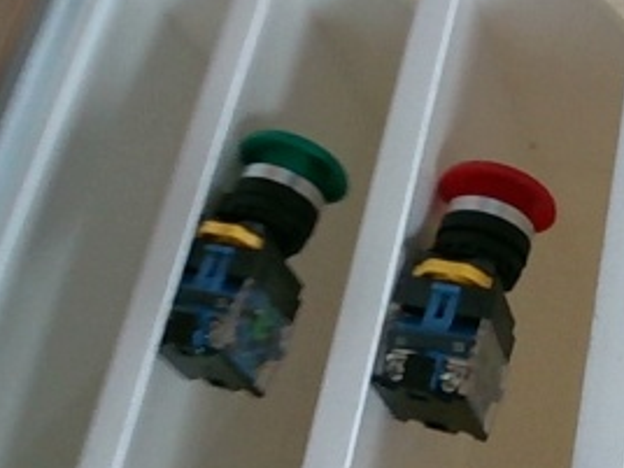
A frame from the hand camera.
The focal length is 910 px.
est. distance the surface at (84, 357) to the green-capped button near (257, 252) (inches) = 3.6
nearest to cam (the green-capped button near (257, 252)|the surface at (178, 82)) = green-capped button near (257, 252)
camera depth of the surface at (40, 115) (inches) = 12.3
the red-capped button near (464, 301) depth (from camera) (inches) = 9.8
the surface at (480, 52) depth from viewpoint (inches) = 11.3
